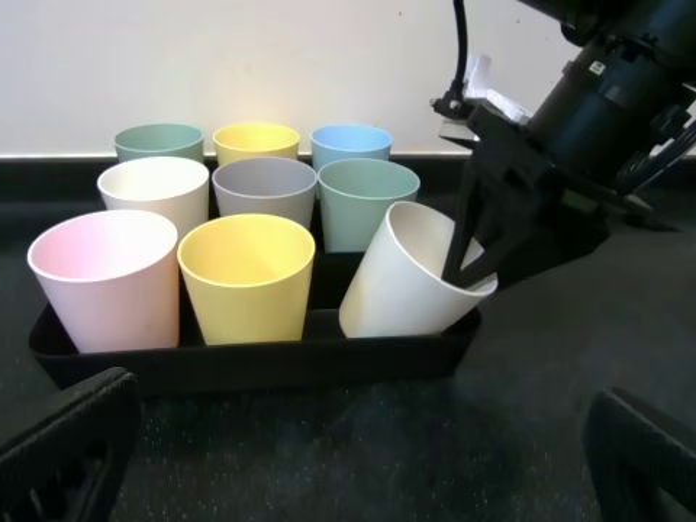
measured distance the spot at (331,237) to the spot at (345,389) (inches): 4.5
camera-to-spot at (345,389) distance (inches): 11.4
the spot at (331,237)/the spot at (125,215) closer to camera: spot at (125,215)
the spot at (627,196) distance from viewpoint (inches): 9.1
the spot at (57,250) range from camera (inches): 9.9
